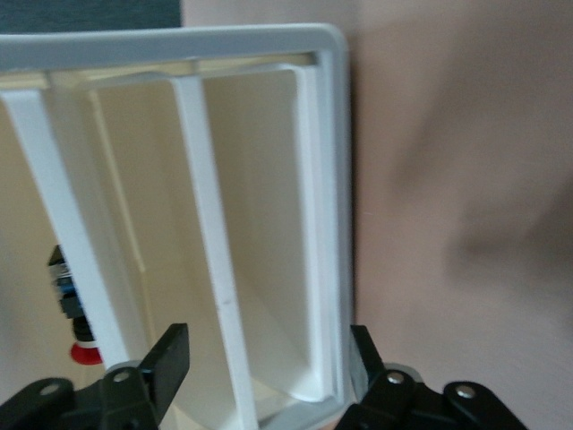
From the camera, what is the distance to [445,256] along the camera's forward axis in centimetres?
16.8

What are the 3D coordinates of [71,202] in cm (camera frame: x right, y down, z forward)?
(-9.7, -0.8, 15.4)

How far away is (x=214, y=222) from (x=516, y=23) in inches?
6.02

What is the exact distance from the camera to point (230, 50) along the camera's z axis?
17.0 cm

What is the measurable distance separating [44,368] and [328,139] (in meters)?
0.28

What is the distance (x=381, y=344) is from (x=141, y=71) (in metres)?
0.22

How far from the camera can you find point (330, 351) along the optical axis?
0.27 m

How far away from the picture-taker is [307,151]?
0.22 metres

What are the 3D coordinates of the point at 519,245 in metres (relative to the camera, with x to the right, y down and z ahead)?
(0.089, 0.010, 0.133)

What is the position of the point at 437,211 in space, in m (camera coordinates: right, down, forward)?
(0.071, -0.003, 0.167)

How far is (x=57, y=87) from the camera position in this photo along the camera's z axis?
15.3 centimetres

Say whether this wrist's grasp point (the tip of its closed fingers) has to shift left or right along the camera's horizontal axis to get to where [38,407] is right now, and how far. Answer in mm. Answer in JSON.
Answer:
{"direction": "left", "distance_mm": 58}

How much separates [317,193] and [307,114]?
0.162ft

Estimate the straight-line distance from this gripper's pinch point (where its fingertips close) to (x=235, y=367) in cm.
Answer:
7.4

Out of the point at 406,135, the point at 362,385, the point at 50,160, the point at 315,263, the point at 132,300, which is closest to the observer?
the point at 362,385

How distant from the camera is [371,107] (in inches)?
7.69

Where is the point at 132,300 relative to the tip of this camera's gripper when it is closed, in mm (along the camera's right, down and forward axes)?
(-82, -14, 39)

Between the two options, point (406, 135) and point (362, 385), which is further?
point (406, 135)

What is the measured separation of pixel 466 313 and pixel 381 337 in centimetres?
7.9

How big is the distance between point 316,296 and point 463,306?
108 mm

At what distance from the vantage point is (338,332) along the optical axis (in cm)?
25.5

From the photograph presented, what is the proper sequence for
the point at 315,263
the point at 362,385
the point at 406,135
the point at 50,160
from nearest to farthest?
the point at 362,385
the point at 50,160
the point at 406,135
the point at 315,263

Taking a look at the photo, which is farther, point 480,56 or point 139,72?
point 139,72

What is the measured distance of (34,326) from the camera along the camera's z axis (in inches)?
10.40

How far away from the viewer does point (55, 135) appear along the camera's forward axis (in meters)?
0.15

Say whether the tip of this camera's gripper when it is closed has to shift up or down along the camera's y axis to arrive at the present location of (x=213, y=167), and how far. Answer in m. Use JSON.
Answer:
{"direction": "up", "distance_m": 0.089}
